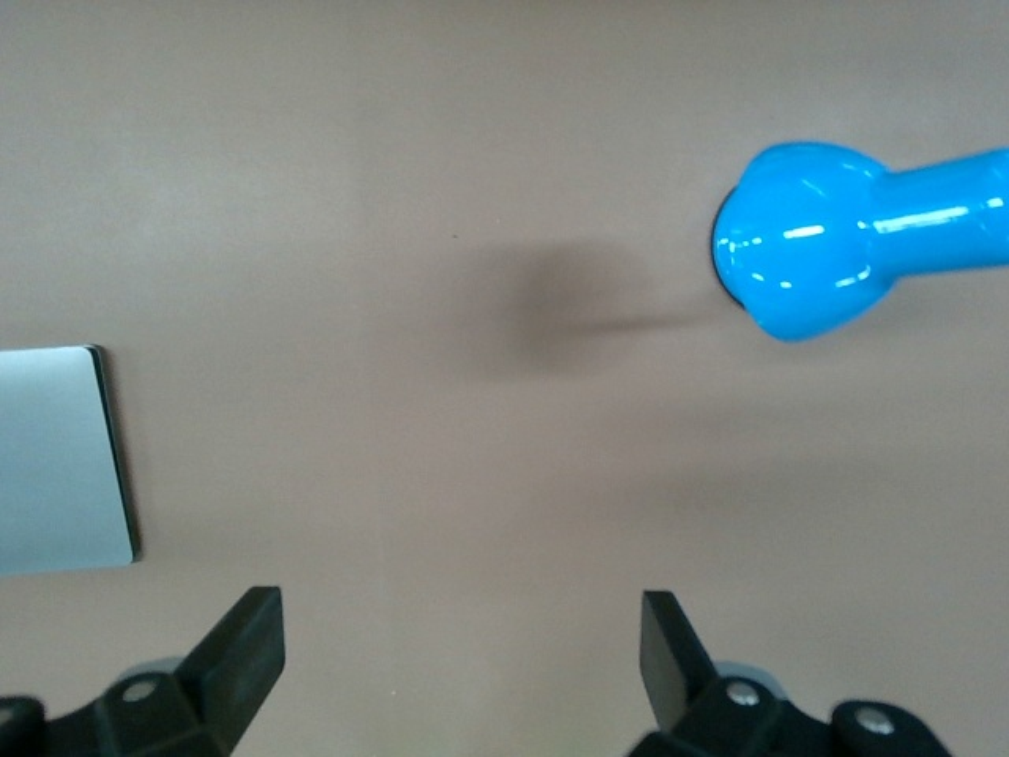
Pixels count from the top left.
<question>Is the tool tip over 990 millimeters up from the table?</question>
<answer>No.</answer>
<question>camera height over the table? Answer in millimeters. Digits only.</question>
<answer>573</answer>
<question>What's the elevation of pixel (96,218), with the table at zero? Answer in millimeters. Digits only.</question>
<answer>0</answer>
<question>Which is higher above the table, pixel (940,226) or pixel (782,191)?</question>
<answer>pixel (940,226)</answer>
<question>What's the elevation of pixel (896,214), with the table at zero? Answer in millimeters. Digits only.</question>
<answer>281</answer>
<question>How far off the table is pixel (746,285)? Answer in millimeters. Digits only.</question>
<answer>228</answer>
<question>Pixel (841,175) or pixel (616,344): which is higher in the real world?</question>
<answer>pixel (841,175)</answer>
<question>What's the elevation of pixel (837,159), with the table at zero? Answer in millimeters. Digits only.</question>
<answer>251</answer>
